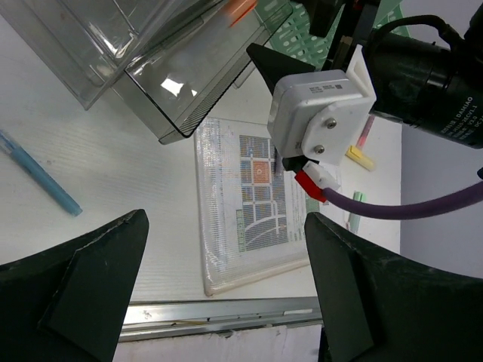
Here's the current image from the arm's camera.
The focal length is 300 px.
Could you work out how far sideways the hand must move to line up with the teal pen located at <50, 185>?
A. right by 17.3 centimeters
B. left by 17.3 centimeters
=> B
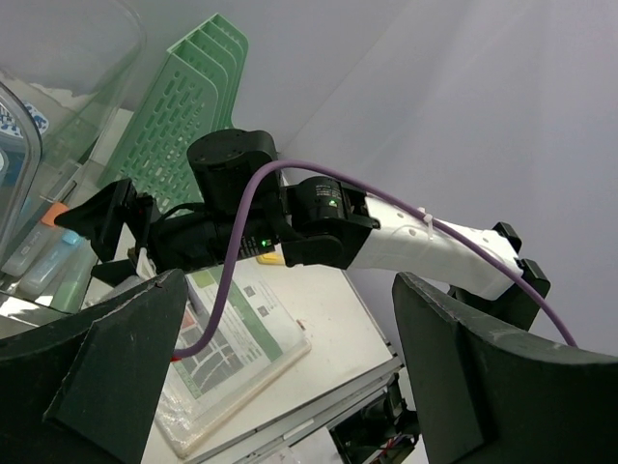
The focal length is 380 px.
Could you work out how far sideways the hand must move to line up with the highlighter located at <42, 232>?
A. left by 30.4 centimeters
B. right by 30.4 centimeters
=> A
